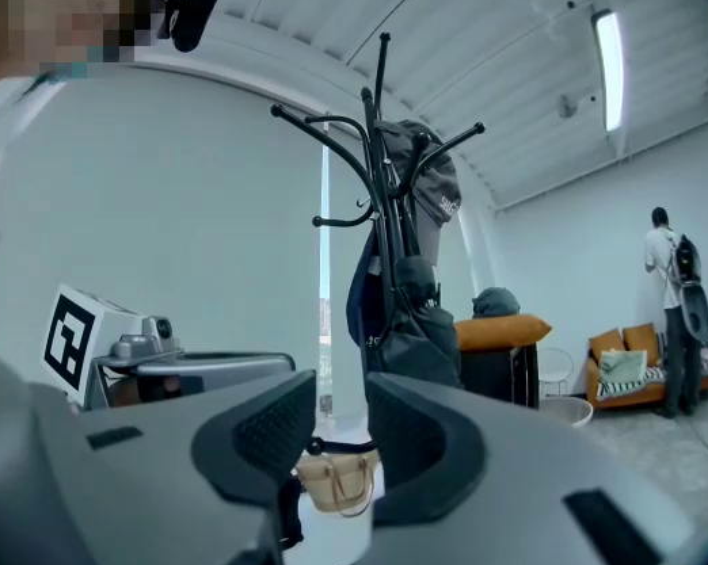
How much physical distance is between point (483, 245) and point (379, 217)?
216.1 cm

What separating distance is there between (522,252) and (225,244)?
127.57 inches

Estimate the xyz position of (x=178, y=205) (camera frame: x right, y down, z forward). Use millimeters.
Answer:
(-704, -306, 632)

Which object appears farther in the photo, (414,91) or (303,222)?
(414,91)

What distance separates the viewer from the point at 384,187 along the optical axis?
0.30m

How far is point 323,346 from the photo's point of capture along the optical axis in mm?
878

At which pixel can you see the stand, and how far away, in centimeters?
(373,133), 34.2 centimeters

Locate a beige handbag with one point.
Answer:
(334, 480)

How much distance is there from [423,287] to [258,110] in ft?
4.60

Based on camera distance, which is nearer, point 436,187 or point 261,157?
point 436,187

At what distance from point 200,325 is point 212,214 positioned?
0.45 meters

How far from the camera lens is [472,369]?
28.94 inches

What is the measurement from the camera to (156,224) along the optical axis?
1.883 feet

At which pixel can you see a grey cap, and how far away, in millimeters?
[427, 174], 318 millimeters

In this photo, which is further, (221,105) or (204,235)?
(221,105)

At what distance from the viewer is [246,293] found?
745 mm

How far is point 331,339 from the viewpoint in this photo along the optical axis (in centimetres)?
90.3

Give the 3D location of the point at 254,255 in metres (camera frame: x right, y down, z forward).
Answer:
(-0.413, -0.111, 0.792)

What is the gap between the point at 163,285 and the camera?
56.7cm

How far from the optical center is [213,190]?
0.73m
